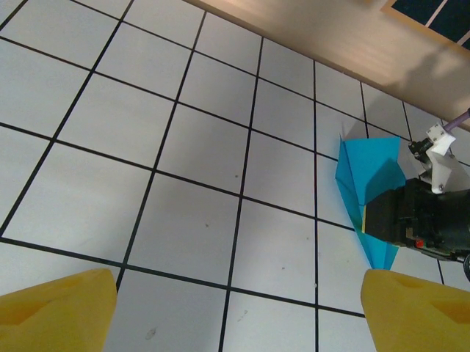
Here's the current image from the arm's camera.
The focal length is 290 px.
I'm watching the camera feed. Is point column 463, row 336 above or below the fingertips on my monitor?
below
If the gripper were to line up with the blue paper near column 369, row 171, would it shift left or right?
right
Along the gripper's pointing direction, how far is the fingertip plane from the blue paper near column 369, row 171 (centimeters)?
27.8 cm
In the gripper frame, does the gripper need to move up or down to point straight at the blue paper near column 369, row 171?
down
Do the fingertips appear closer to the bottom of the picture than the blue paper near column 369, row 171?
yes
